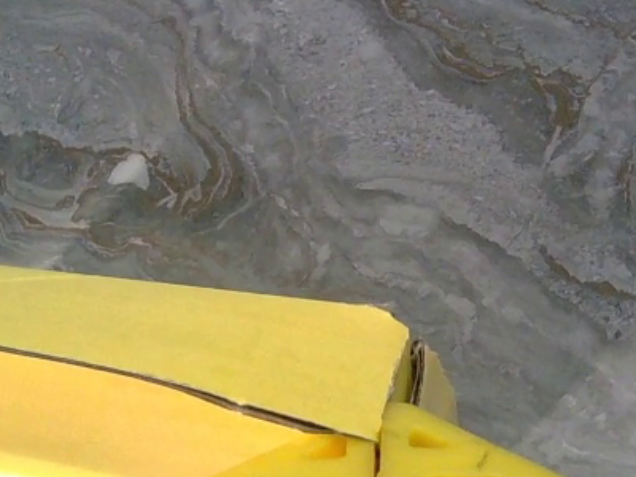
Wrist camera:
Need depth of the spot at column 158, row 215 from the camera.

28.6 centimeters

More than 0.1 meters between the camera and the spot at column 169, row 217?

Yes

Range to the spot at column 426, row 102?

27.7 centimeters

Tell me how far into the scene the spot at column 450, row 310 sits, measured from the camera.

23.8 centimeters

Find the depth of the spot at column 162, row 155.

29.9 centimeters

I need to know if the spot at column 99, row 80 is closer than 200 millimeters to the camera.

No

